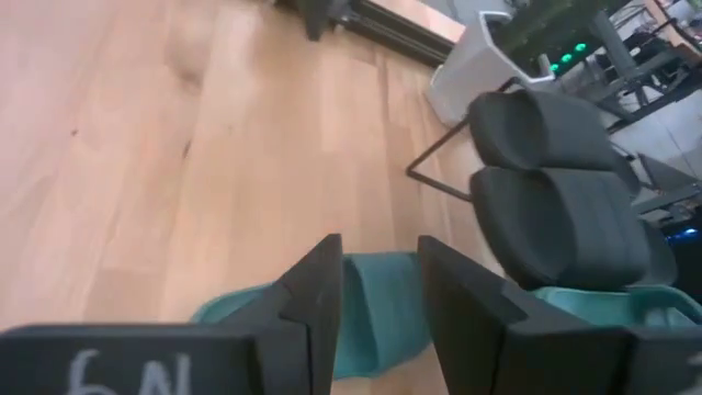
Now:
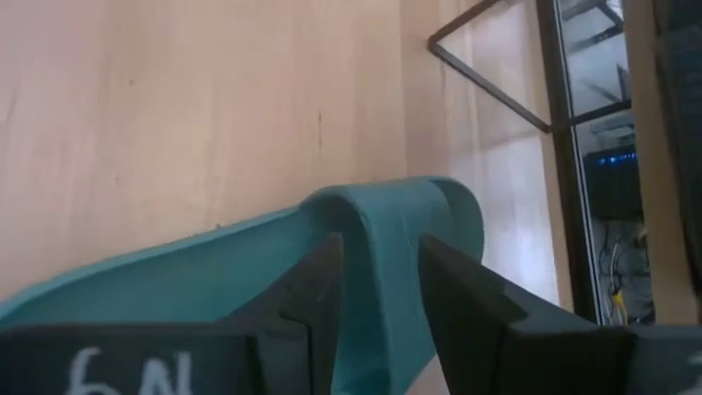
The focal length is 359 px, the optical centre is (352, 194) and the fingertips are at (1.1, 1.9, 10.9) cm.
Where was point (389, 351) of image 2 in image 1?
[378, 354]
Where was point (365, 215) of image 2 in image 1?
[361, 270]
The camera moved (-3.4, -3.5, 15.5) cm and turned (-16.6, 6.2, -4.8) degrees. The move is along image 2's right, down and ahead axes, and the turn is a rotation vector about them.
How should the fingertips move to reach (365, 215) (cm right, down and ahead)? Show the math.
In image 1: (361, 270)
Lens distortion: small
Corrected for the turn = (361, 270) rotated by (16.6, -6.2, 4.8) degrees = (320, 164)
Parallax in y = 164 - 215 = -51 px
Pixels from centre = 164 - 194 = -30 px
Depth = (focal length × move down - pixels from centre × move ahead) / parallax = (359 × (-3.5) - (-30) × 15.5) / (-51) = (-1256.5 - (-465)) / (-51) = -791.5 / (-51) = 15.5 cm
Right of the camera = (x - centre x) × depth / focal length = (365 - 352) × 15.5 / 359 = 0.6 cm
Down from the camera = (y - centre y) × depth / focal length = (215 - 194) × 15.5 / 359 = 0.9 cm
Offset = (right, down, depth) - fingertips = (0.6, 0.9, 15.5) - (1.1, 1.9, 10.9) = (-0.5, -1.0, 4.6) cm
Between the fingers? no
